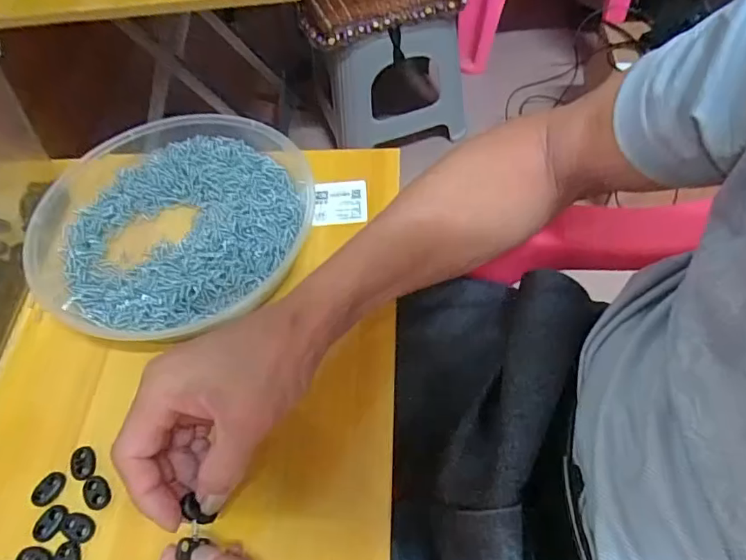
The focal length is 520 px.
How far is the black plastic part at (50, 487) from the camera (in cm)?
33.9
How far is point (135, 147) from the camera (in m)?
0.410
